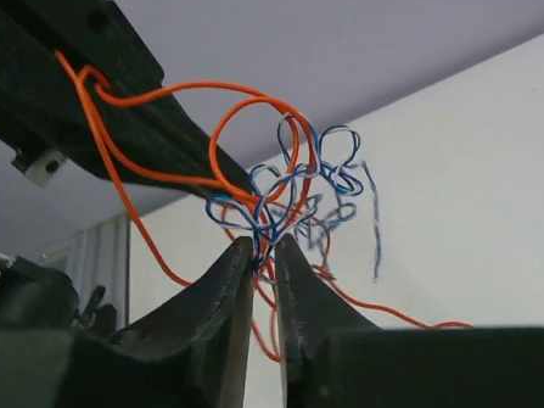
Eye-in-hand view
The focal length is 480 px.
please estimate depth for point x=504, y=346
(Unit: centimetres)
Answer:
3.3cm
please estimate depth for point x=146, y=17
(Unit: centimetres)
Answer:
58.1cm
please estimate depth for point x=167, y=130
(Unit: centimetres)
Answer:
17.7cm
please estimate depth for point x=418, y=179
(Unit: centimetres)
Answer:
54.9cm
please estimate depth for point x=169, y=329
(Unit: centimetres)
Answer:
8.0cm
please estimate depth for point x=318, y=51
(Unit: centimetres)
Answer:
65.4cm
Compute the depth of point x=346, y=141 in camera coordinates. (Unit: centimetres)
Answer:
66.4cm
